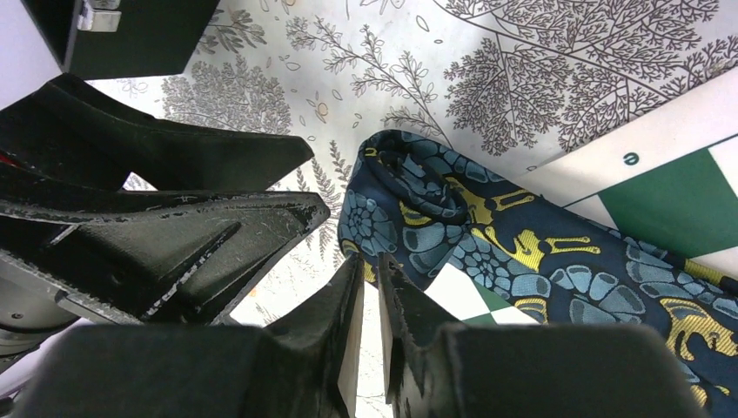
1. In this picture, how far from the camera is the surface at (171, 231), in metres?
I'd say 0.139 m.
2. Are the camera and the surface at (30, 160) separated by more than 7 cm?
yes
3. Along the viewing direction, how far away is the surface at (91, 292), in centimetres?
12.7 cm from the camera.
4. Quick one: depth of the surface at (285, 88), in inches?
Maybe 9.1 in.
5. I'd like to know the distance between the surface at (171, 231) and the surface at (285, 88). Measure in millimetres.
About 127 mm.
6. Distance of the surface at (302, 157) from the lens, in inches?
Roughly 8.0 in from the viewpoint.
